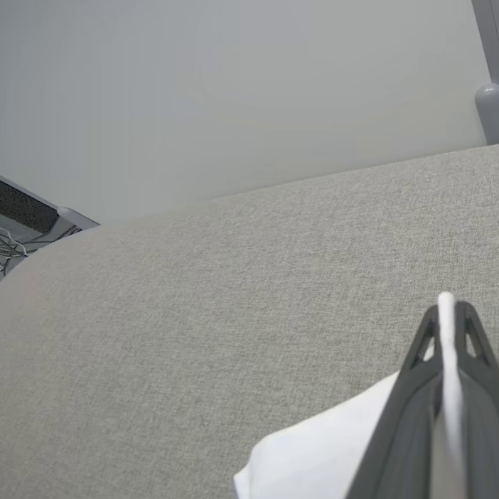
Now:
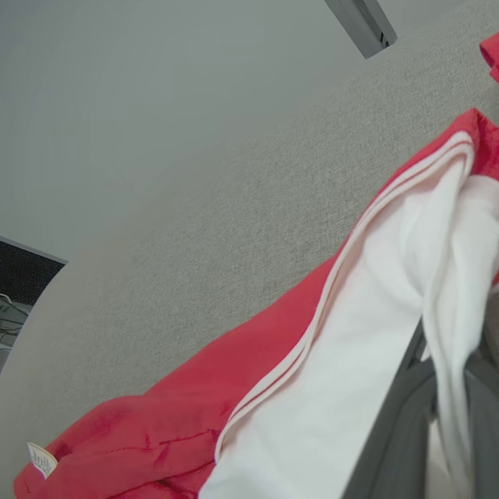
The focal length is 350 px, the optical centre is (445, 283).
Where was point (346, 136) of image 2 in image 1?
out of view
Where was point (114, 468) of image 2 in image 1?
out of view
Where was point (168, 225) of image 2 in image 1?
[174, 345]
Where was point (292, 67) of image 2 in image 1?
[392, 63]
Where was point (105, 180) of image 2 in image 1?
[116, 131]
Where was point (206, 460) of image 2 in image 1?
out of view
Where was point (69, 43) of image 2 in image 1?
out of view
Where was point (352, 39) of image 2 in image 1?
[486, 49]
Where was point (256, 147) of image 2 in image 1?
[352, 265]
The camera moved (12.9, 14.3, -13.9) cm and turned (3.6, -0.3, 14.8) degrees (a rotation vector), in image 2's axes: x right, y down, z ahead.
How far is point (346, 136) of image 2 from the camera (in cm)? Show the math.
In image 1: out of view, so can't triangulate
Depth ≈ 25.6 cm
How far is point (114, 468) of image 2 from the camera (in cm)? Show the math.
In image 1: out of view, so can't triangulate
Depth ≈ 18.2 cm
